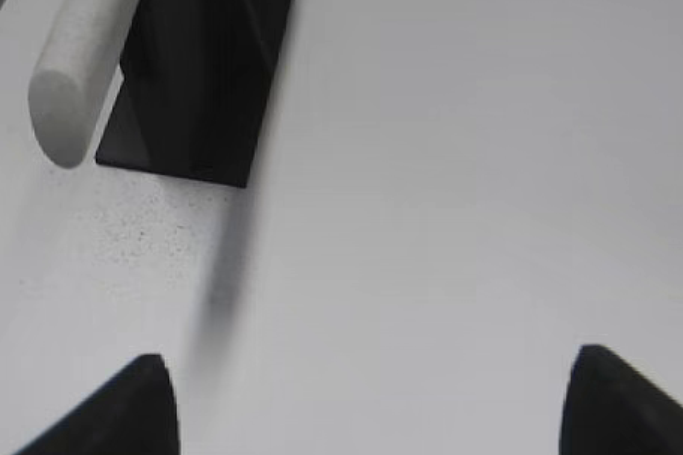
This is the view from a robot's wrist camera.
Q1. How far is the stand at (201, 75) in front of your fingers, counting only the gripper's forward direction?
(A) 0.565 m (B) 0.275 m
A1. B

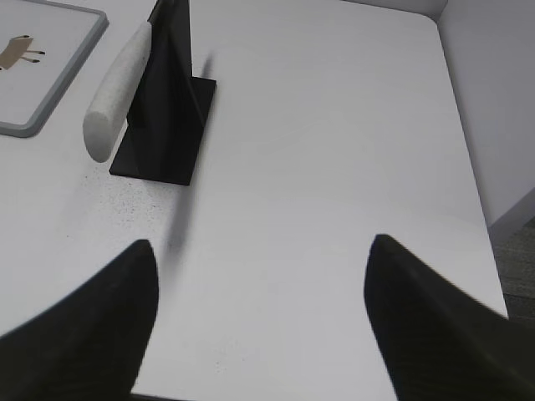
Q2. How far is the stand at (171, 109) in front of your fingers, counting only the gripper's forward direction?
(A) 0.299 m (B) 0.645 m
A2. A

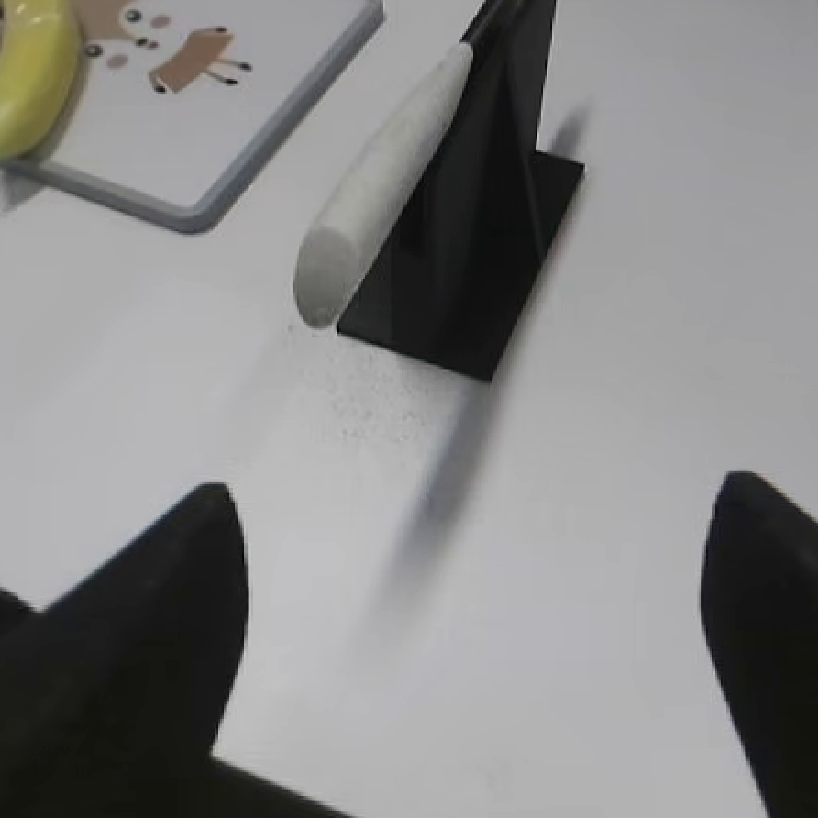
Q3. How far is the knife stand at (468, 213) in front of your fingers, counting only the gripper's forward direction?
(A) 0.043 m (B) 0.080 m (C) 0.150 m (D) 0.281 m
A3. D

